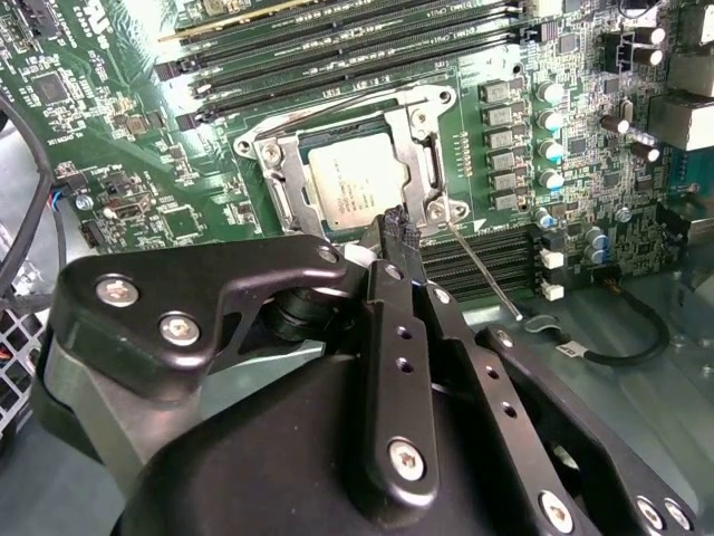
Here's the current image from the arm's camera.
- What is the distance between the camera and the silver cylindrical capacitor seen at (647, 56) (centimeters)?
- Approx. 17.7 centimetres.
